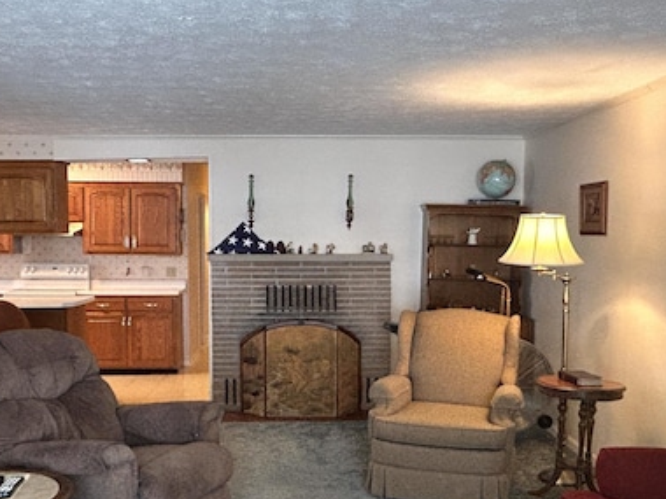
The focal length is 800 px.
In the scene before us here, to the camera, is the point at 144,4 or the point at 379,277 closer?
the point at 144,4

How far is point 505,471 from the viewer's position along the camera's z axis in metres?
4.17

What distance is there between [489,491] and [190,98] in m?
2.75

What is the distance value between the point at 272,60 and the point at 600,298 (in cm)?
254

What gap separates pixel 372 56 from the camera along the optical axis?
3577mm

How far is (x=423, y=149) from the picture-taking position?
6.59 meters

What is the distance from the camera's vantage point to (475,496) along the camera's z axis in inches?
163

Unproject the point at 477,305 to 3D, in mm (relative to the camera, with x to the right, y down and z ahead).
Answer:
(1143, 448, 6391)

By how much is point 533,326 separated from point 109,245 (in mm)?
4498

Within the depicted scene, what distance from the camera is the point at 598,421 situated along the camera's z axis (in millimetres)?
4920

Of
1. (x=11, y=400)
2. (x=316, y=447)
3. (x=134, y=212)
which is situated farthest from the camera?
(x=134, y=212)

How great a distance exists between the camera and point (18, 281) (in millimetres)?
8172

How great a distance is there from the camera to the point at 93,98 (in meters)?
4.70

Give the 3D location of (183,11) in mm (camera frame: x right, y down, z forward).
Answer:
(-524, -829, 2848)

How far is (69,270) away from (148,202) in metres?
1.08

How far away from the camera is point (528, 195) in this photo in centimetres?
651

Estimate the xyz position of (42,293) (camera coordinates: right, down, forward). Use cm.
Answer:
(-289, 44, 793)

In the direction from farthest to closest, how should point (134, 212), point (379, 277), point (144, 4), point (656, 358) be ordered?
point (134, 212) > point (379, 277) > point (656, 358) > point (144, 4)

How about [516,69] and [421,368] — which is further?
[421,368]

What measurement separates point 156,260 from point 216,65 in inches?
202

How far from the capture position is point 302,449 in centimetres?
535

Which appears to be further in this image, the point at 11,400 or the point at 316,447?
the point at 316,447

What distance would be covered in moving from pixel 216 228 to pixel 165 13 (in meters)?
3.77
